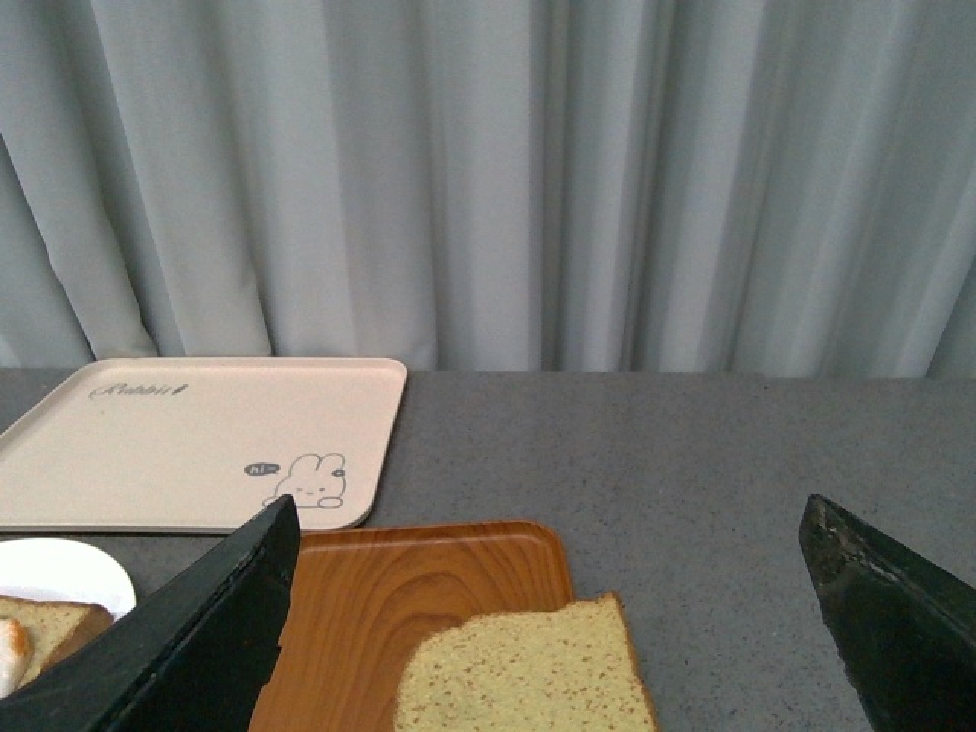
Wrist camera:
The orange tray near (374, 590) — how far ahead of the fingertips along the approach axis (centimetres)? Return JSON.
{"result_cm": 22.2}
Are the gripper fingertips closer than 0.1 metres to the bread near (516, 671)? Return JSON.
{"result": false}
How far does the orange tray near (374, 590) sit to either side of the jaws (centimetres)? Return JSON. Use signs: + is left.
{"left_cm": 9.1}
